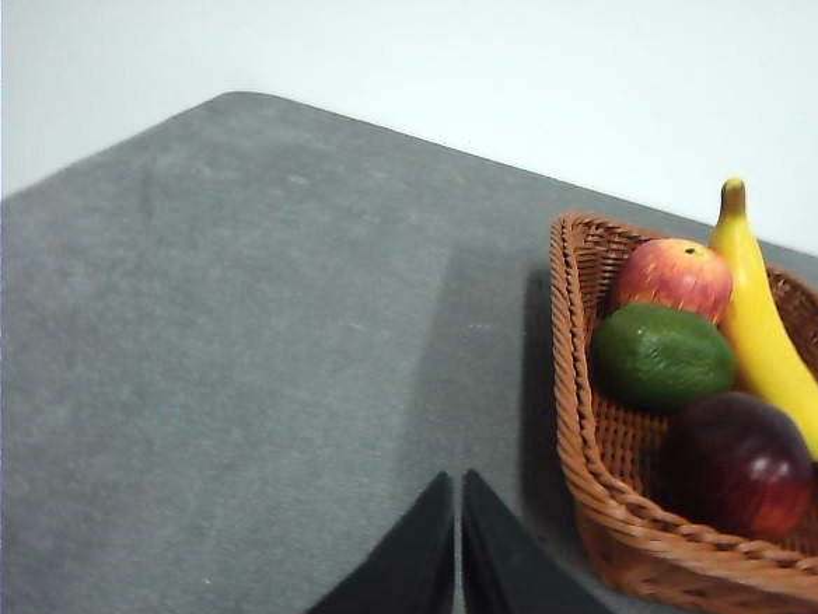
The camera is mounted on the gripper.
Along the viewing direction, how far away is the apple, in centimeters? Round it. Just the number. 37
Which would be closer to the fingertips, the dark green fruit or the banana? dark green fruit
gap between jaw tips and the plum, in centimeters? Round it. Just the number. 18
